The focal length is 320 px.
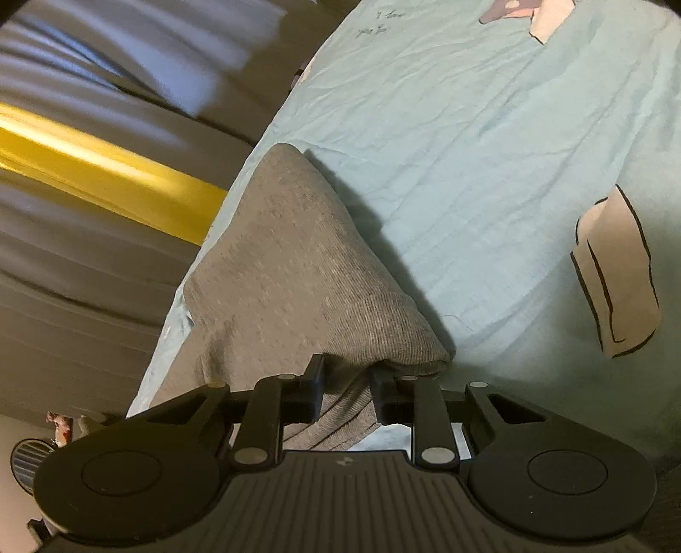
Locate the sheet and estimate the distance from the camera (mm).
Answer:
[489, 149], 157 mm

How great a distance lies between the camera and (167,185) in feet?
3.382

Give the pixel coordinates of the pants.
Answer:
(289, 272)

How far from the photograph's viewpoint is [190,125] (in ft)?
3.110

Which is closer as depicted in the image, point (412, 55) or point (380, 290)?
point (380, 290)

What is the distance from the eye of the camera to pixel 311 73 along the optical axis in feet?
1.371

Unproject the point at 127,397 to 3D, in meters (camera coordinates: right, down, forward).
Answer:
(-1.281, 0.639, 1.466)

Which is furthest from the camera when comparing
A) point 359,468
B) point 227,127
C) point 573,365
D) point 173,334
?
point 227,127

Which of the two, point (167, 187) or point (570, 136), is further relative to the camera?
point (167, 187)

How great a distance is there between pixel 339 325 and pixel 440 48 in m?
0.241

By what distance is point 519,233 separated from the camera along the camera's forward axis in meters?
0.136

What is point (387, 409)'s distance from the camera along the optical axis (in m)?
0.094

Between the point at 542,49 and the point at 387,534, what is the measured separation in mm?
245

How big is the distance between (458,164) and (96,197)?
4.323 feet

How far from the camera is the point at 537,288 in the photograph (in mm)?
127

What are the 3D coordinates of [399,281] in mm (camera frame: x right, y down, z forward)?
(32, -4, 188)

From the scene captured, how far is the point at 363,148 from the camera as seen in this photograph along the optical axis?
248 millimetres

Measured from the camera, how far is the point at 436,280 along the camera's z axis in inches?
6.59

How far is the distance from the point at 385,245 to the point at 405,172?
0.174 feet
